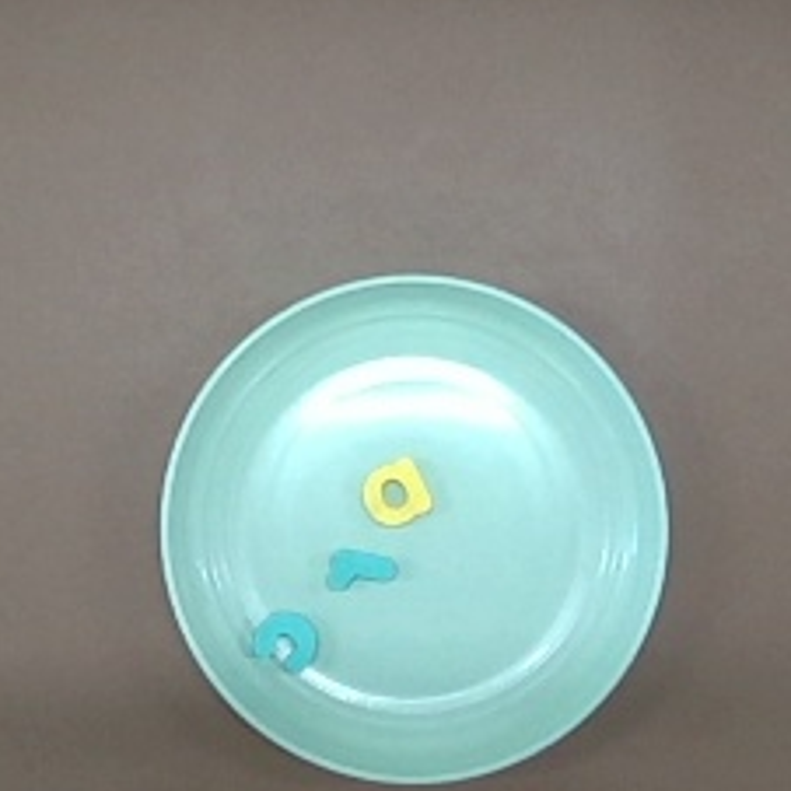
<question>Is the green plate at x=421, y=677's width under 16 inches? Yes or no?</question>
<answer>Yes</answer>
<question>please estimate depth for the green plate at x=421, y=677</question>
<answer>Approximately 21.3 inches</answer>
